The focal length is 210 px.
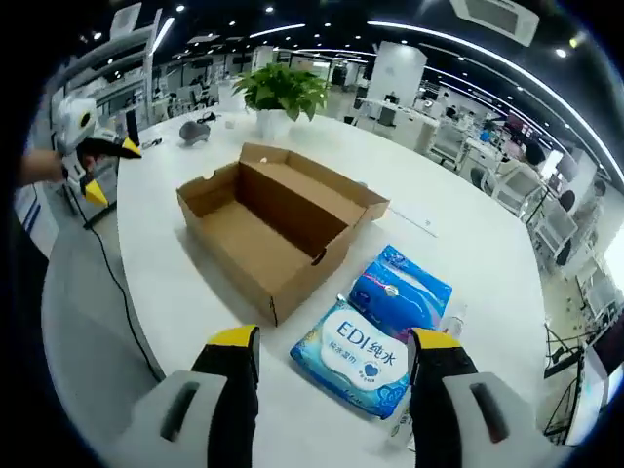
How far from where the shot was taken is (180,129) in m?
0.63

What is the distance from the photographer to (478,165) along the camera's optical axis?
7.095 ft

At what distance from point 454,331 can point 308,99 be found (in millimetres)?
804

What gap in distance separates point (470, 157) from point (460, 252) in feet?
8.84

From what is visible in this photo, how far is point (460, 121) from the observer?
3.94 m

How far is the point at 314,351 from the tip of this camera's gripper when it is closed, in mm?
102

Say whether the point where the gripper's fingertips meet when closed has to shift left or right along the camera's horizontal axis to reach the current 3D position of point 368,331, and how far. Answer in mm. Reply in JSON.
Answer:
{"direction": "right", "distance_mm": 35}

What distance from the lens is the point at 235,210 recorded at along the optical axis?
407mm

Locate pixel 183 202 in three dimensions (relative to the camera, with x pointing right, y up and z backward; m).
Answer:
(-0.245, 0.061, -0.283)

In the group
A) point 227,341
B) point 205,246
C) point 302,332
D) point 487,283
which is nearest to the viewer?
point 227,341

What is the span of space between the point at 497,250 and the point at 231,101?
66.50 inches

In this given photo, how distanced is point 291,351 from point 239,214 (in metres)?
0.29

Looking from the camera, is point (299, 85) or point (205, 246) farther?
point (299, 85)

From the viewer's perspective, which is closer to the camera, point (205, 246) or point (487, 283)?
point (205, 246)

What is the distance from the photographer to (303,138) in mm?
780

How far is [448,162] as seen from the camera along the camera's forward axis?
8.541 ft

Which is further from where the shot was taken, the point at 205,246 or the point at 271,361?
the point at 205,246

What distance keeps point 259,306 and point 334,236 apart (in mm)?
152

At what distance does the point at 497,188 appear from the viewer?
1.50 meters

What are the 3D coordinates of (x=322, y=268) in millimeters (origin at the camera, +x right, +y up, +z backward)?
(-8, -41, -276)

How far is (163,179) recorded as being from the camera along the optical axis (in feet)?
1.53

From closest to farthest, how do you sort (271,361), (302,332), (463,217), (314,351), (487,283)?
(314,351)
(271,361)
(302,332)
(487,283)
(463,217)

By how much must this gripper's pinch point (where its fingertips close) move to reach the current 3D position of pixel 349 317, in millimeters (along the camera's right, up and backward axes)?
(14, -37, -99)

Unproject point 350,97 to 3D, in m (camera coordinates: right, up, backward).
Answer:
(0.633, 3.981, -4.779)

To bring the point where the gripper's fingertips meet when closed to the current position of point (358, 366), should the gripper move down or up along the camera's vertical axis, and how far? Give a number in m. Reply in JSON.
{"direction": "down", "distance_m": 0.079}

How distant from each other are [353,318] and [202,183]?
36.2 centimetres

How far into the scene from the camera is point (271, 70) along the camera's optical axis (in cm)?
52.4
